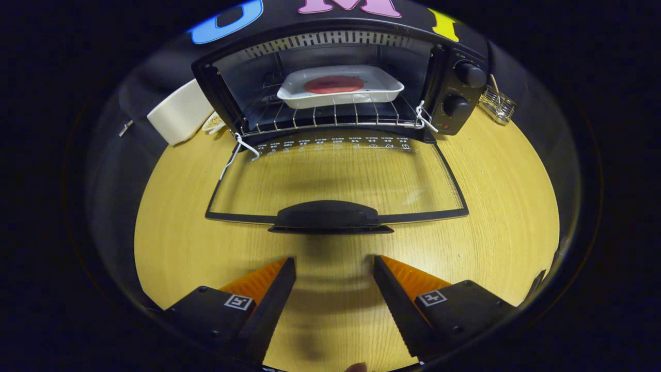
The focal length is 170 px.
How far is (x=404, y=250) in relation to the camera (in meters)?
0.154

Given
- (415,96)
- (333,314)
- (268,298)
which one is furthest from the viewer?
(415,96)

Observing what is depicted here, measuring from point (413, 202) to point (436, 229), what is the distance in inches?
1.74

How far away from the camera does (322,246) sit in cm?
16.4

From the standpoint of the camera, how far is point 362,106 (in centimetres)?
18.5

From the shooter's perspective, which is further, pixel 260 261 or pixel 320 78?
pixel 320 78

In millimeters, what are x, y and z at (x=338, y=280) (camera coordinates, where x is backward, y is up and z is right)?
(-145, -99, 3)

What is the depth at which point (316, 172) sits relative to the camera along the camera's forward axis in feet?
0.666

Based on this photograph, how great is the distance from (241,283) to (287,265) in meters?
0.049

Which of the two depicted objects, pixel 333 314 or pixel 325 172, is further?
pixel 325 172

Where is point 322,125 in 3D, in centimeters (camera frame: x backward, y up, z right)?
(-18.5, 9.1, -1.5)

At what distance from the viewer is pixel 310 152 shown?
218 millimetres

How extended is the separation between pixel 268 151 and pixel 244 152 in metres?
0.048

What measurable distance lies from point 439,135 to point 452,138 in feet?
0.088

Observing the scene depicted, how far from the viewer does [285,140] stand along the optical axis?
0.729ft

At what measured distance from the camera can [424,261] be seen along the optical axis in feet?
0.477

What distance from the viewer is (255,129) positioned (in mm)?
191

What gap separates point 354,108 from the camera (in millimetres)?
183

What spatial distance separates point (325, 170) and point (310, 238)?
0.094 meters

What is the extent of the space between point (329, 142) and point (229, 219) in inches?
6.80

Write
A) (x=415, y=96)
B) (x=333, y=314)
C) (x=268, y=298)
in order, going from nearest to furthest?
(x=268, y=298) → (x=333, y=314) → (x=415, y=96)

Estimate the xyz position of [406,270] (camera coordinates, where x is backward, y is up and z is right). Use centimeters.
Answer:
(-11.1, -7.0, 5.6)
